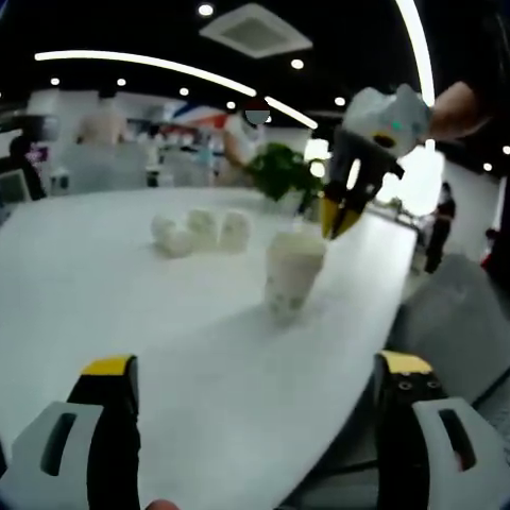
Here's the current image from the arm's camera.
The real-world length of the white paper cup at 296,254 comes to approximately 4.3 inches.
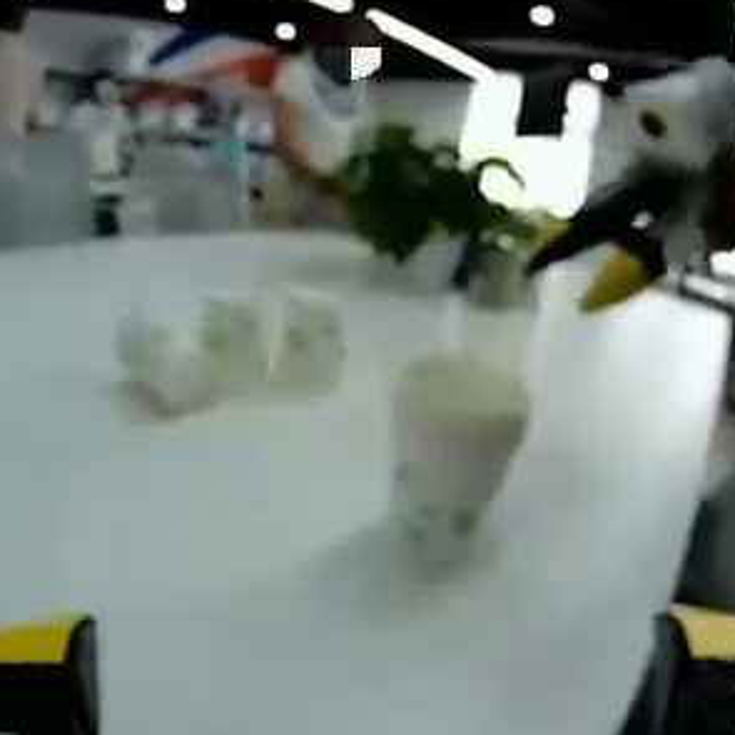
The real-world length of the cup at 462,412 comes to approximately 4.5 inches.
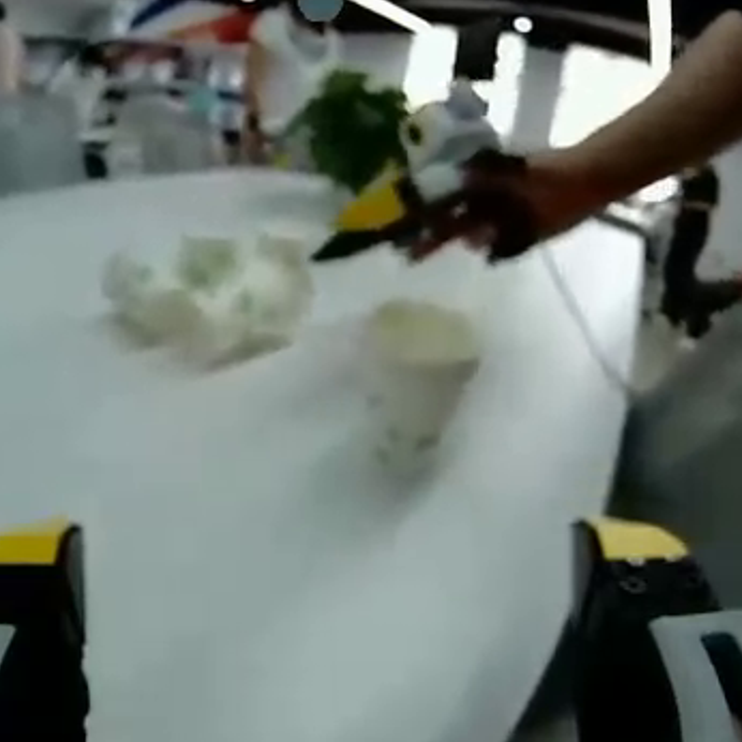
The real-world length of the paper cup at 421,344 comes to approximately 3.9 inches.
